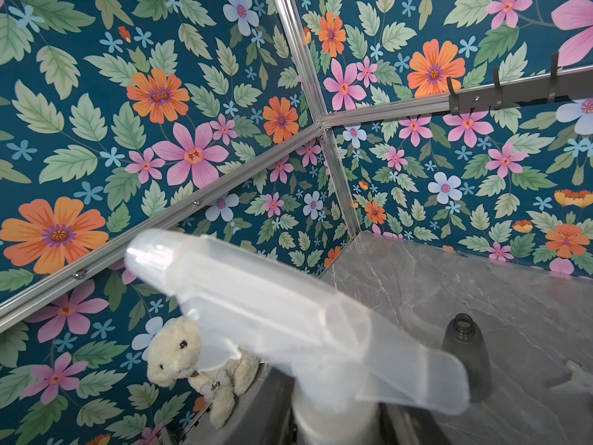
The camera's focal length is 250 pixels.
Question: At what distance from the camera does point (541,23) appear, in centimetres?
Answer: 33.3 centimetres from the camera.

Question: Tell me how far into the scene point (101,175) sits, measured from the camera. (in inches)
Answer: Maybe 18.9 inches.

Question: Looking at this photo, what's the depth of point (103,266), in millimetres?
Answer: I'd say 480 millimetres.

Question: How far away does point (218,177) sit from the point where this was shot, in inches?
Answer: Maybe 23.9 inches.

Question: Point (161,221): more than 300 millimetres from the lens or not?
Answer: Yep.

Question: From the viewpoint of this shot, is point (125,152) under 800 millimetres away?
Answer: Yep.

